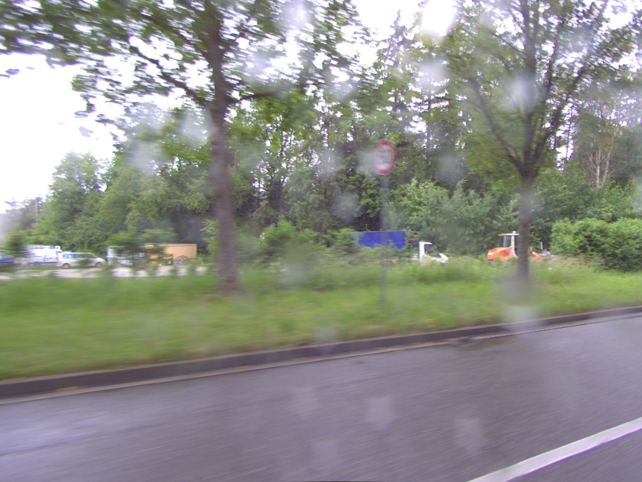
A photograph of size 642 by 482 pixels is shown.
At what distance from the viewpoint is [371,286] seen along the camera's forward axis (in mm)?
9264

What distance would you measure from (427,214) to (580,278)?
74.6 ft

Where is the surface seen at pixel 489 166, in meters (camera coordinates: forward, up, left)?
(12.95, 2.41, -5.66)

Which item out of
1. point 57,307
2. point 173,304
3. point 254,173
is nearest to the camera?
point 57,307

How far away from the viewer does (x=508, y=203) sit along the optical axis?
99.9 feet

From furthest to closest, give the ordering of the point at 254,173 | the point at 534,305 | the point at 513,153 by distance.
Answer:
the point at 254,173, the point at 513,153, the point at 534,305

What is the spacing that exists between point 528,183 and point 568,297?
4443mm

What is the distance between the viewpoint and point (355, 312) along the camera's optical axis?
640 cm

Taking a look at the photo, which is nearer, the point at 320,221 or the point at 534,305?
the point at 534,305

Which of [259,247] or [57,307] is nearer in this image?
[57,307]

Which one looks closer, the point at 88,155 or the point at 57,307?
the point at 57,307

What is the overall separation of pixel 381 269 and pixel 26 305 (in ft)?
25.7

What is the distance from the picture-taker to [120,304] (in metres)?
6.92

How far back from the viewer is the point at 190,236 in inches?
2537

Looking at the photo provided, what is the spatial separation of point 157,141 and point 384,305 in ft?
26.6

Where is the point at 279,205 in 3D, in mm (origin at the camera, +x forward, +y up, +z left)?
(55281, 4676, 5648)

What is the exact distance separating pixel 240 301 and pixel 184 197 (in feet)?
157

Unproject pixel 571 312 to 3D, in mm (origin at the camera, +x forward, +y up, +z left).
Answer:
(7880, -1416, -5183)

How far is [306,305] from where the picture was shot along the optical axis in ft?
23.1

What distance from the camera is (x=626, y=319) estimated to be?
756 cm

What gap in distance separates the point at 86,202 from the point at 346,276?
6212cm

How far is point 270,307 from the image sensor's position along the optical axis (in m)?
6.72

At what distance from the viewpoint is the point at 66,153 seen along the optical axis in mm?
68114
